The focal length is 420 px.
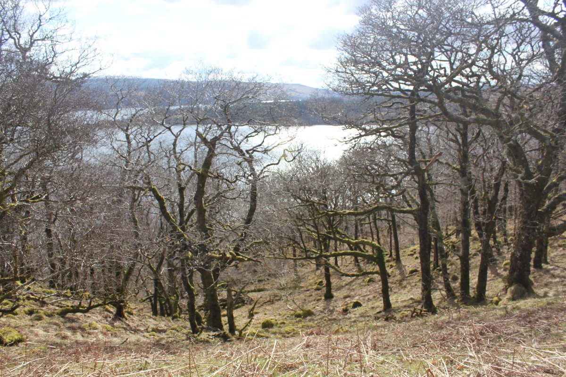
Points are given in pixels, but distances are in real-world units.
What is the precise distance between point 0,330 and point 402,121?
31.6ft

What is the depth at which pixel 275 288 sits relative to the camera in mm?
16594

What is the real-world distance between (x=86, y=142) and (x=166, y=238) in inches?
116

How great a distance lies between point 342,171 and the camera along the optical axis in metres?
16.5

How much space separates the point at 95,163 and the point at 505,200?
15.0 metres

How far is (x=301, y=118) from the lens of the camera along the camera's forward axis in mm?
13477

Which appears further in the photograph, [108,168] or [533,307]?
[108,168]

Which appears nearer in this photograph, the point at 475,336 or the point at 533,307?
the point at 475,336

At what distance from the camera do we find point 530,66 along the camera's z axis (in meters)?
10.5

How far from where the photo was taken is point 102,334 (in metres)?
10.3

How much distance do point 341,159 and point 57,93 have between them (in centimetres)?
1058

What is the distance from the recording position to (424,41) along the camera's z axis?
882cm

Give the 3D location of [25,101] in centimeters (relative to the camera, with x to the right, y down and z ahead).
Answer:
(-435, -148, 701)

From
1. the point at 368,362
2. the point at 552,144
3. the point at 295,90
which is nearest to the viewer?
the point at 368,362

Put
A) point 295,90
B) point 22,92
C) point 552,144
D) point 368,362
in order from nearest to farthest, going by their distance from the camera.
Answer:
point 368,362 → point 22,92 → point 552,144 → point 295,90

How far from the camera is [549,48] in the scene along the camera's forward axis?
8.97 meters

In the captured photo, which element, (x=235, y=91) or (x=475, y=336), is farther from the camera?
(x=235, y=91)

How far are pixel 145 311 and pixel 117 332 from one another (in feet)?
33.7

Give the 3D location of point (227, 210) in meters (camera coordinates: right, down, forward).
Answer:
(-1.87, 0.74, 14.02)

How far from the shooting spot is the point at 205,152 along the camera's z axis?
1417 centimetres

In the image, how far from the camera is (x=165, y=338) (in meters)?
10.6

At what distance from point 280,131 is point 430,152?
18.6 feet

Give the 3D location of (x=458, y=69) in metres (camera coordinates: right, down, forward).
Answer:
(3.34, -2.26, 7.93)
